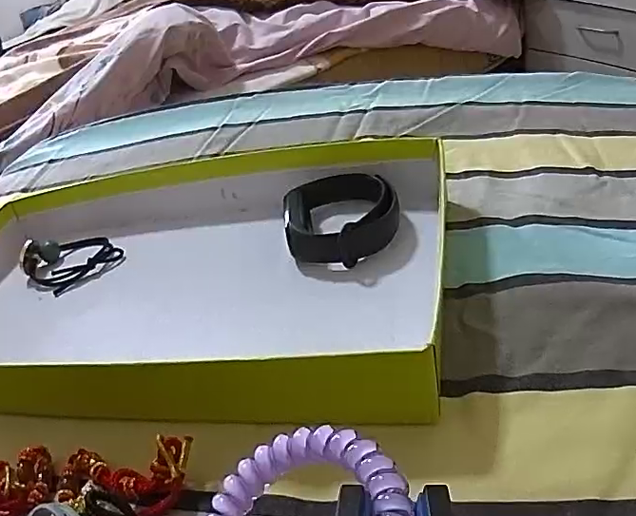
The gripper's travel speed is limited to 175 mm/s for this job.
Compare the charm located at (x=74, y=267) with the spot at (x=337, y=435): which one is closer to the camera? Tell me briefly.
The spot at (x=337, y=435) is nearer the lens.

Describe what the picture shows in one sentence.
A shallow lime green box with a white inside holds a black wristband and a black corded item on a striped cloth, with a purple coiled band and red and gold knotted cords in front of it.

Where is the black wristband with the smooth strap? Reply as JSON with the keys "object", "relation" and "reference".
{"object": "black wristband", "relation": "in", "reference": "open box"}

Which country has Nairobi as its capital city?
Kenya

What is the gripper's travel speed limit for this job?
175 mm/s

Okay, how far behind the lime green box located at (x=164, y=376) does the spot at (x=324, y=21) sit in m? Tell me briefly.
0.855m more distance.

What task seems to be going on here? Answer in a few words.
Sorting small accessories, perhaps into a box

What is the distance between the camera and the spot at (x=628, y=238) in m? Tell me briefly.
0.243m, roughly.

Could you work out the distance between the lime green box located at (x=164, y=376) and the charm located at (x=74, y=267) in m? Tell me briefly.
Estimated: 0.144m.

